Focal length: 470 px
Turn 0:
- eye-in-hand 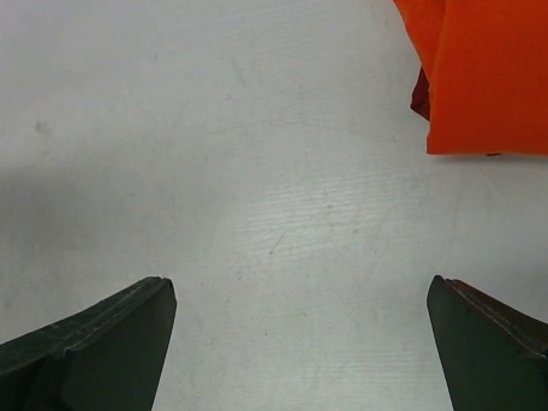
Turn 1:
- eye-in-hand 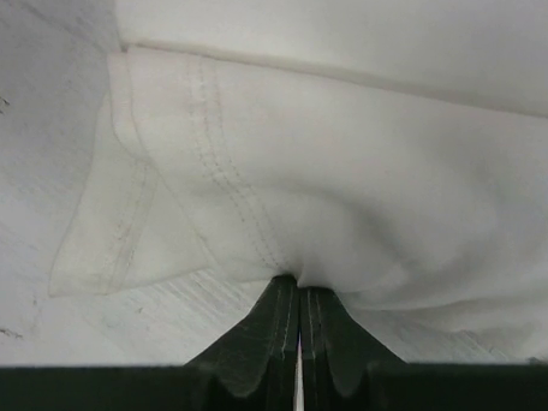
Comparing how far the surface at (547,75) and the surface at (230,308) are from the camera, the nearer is the surface at (547,75).
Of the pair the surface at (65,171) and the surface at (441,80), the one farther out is the surface at (65,171).
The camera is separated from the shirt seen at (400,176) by 118 mm.
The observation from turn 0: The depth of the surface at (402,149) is 376 mm.
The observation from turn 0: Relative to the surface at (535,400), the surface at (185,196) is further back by 354 mm.
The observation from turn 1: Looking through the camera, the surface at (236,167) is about 126 mm away.
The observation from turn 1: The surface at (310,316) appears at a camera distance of 104 mm.
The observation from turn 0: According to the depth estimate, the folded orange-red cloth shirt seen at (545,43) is 283 mm from the camera.
